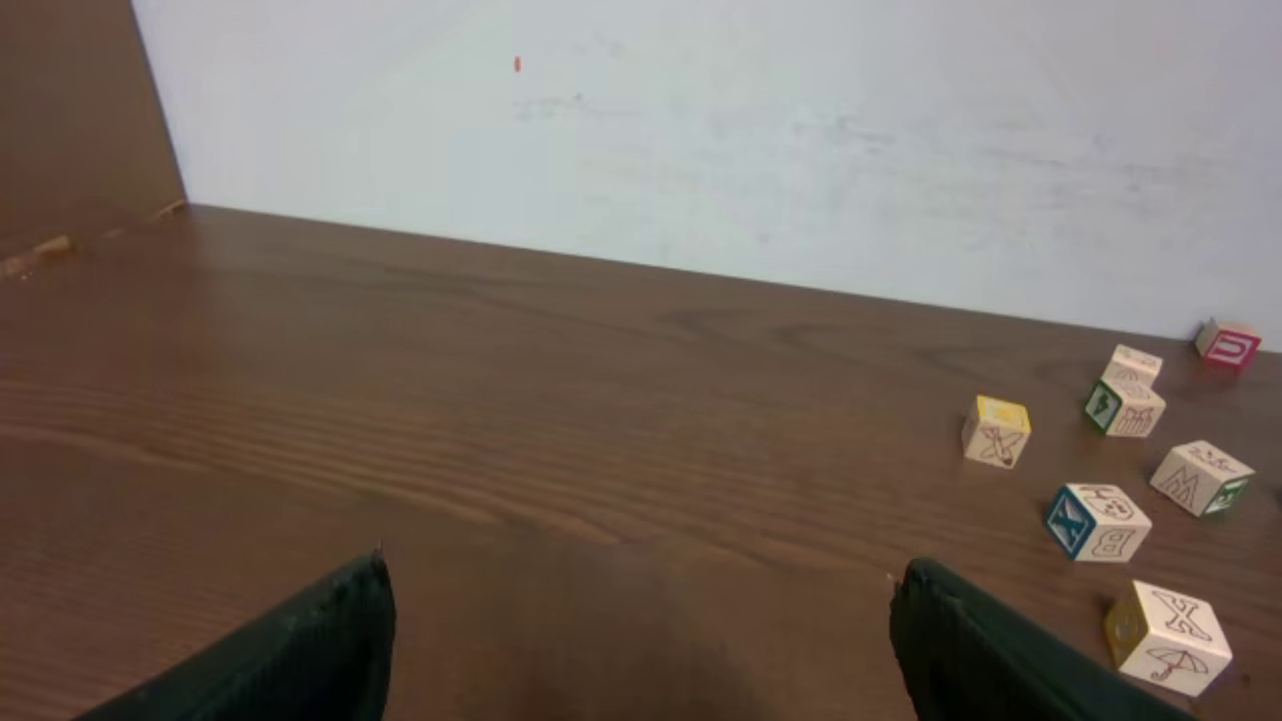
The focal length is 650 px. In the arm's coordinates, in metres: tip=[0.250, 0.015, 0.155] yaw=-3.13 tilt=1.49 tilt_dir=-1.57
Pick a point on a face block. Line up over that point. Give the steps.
Face block: pixel (998, 427)
Going straight down, the gripper lands: below the image
Gap right in the image ≈ 0.230 m
Gap up in the image ≈ 0.254 m
Image right, in the arm's axes = (cos(yaw), sin(yaw)) = (cos(-3.13), sin(-3.13)) = (-1.000, -0.012)
Image up, in the arm's axes = (-sin(yaw), cos(yaw)) = (0.012, -1.000)
Move = gap right × image right + gap up × image up = 0.230 × (-1.000, -0.012) + 0.254 × (0.012, -1.000) = (-0.227, -0.257) m
Goal = tip + move = (0.250, 0.015) + (-0.227, -0.257) = (0.023, -0.242) m
Distance to move = √((-0.227)² + (-0.257)²) = 0.343 m
Lined up to begin with (within 0.02 m)? 0.343 ≥ 0.02, so no
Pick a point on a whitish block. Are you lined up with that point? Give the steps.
Whitish block: pixel (1168, 643)
Going straight down, the gripper lands: below the image
Gap right in the image ≈ 0.230 m
Gap up in the image ≈ 0.104 m
Image right, in the arm's axes = (cos(yaw), sin(yaw)) = (cos(-3.13), sin(-3.13)) = (-1.000, -0.012)
Image up, in the arm's axes = (-sin(yaw), cos(yaw)) = (0.012, -1.000)
Move = gap right × image right + gap up × image up = 0.230 × (-1.000, -0.012) + 0.104 × (0.012, -1.000) = (-0.229, -0.107) m
Goal = tip + move = (0.250, 0.015) + (-0.229, -0.107) = (0.021, -0.092) m
Distance to move = √((-0.229)² + (-0.107)²) = 0.253 m
Lined up (within 0.02 m)? 0.253 ≥ 0.02, so no
